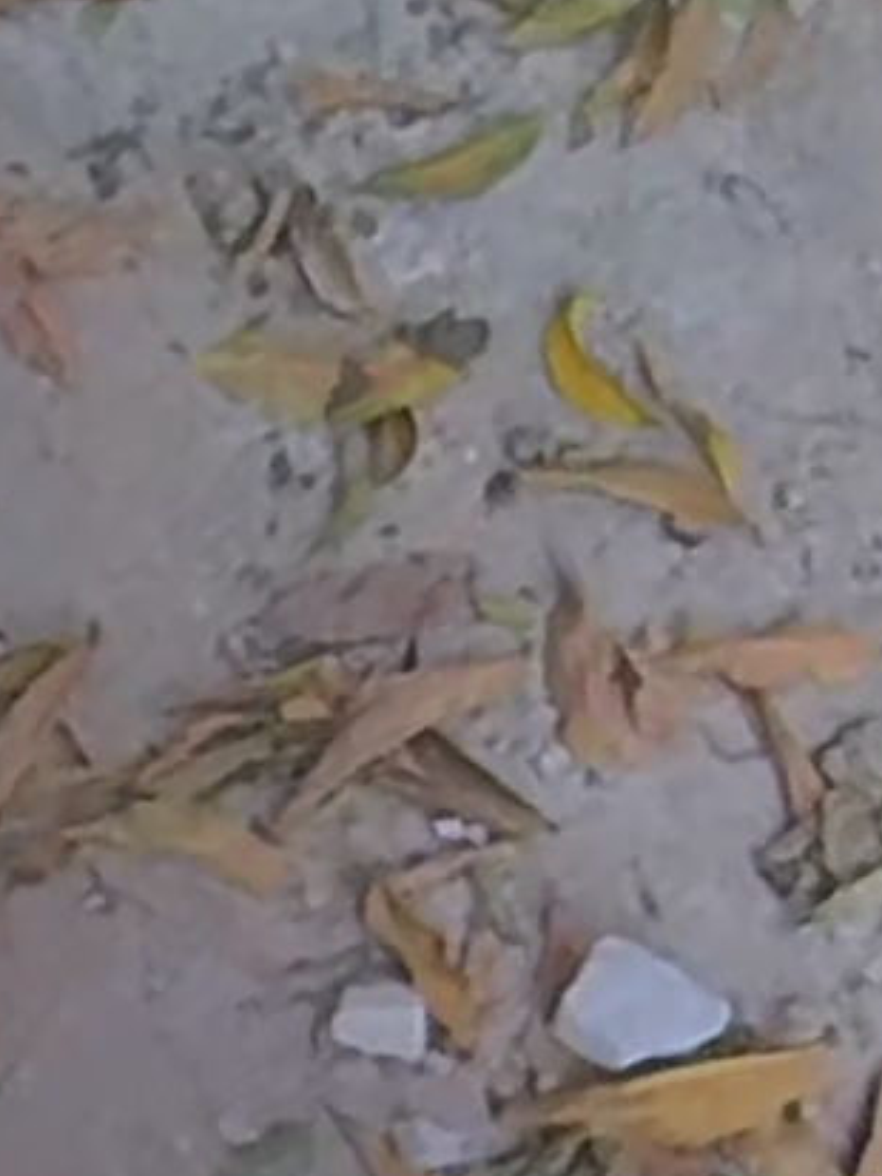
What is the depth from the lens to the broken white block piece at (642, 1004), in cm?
150.0
